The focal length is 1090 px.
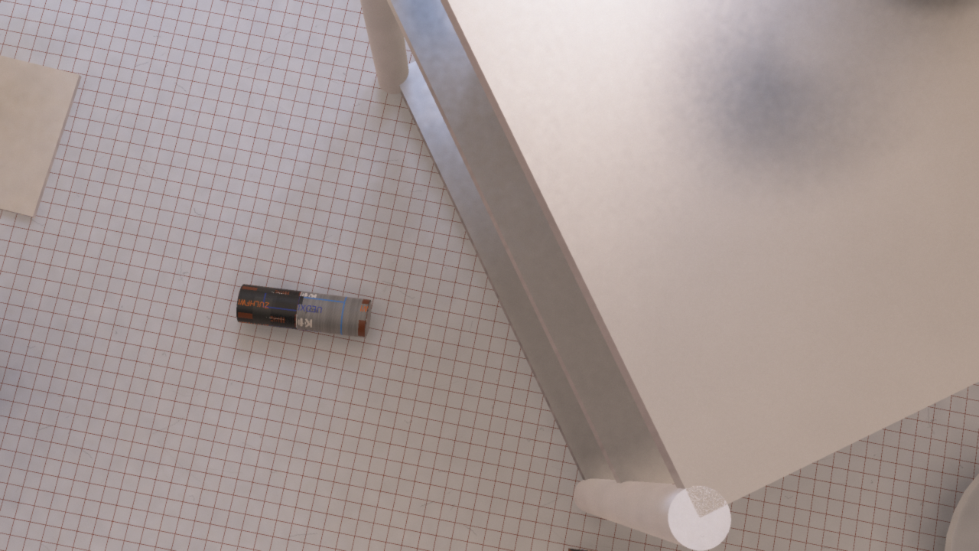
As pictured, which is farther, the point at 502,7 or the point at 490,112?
the point at 490,112

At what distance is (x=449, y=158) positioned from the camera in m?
0.609

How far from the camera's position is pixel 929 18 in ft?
1.135

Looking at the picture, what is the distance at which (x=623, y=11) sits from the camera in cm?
34.4

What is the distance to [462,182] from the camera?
1.991 feet

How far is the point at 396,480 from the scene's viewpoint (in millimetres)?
590

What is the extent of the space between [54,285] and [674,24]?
0.405 meters

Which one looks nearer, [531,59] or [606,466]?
[531,59]

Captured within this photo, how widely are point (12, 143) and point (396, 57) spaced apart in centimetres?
22.6

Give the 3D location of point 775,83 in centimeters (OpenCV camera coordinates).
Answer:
(8.9, -6.0, 34.1)

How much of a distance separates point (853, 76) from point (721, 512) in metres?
0.141

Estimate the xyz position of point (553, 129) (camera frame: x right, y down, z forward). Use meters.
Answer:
(0.020, -0.045, 0.337)

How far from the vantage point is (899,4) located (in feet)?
1.137

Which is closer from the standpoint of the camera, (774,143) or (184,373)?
(774,143)

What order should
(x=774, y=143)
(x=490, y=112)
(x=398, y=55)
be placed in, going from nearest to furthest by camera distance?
(x=774, y=143), (x=490, y=112), (x=398, y=55)

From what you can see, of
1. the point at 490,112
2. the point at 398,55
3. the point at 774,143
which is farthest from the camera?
the point at 398,55

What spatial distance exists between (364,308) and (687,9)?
292 millimetres

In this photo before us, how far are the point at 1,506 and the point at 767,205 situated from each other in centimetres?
44.9

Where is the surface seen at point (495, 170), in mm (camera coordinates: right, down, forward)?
(2, -45, 471)

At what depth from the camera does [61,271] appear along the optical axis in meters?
0.606

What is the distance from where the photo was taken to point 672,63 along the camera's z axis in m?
0.341

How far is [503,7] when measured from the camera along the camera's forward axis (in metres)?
0.343

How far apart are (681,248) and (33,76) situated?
17.44 inches
